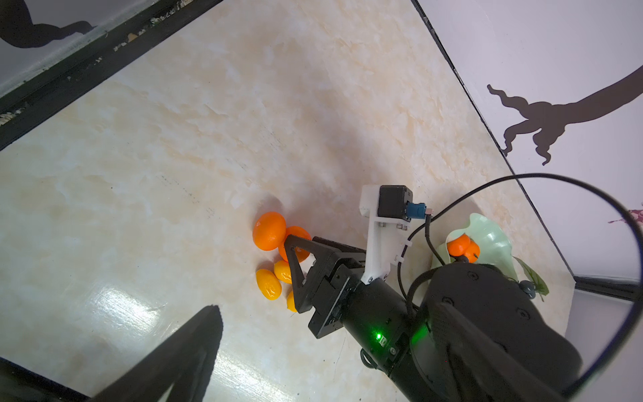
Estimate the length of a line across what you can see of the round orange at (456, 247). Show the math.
Actual span ≈ 4.6 cm
Edge pixels: (448, 252), (470, 240)
Apparent span = √((470 - 448)² + (252 - 240)²) = 25 px
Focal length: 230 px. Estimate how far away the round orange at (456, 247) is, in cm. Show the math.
Depth = focal length · actual span / apparent span = 230 · 4.6 / 25 = 42.3 cm
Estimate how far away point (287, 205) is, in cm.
30.7
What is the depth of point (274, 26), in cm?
31.4
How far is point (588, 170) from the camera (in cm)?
53.2
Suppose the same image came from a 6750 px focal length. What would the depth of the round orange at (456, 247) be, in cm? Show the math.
Depth = focal length · actual span / apparent span = 6750 · 4.6 / 25 = 1242.0 cm
